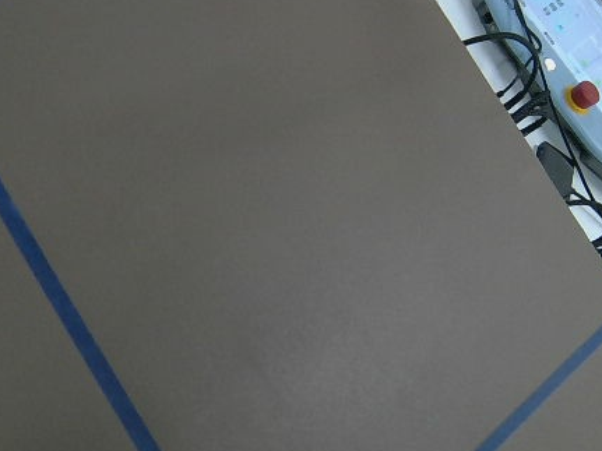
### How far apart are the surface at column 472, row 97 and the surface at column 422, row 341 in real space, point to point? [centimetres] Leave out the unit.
22.2

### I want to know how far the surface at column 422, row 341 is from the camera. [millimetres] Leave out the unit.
432

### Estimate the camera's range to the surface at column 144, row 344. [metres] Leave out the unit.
0.342

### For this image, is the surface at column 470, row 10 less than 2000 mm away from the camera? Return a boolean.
True

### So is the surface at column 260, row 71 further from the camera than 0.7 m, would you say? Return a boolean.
False

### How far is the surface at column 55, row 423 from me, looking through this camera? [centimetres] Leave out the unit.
30.6

